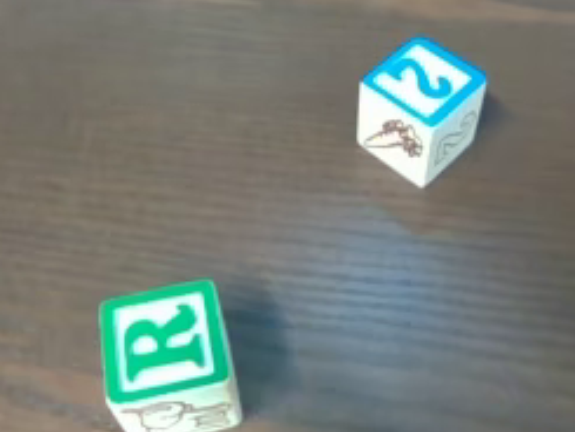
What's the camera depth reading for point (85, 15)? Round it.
0.31 m or so.
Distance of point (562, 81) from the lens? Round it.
0.28 m from the camera.
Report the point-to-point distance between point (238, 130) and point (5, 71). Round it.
Approximately 0.09 m.
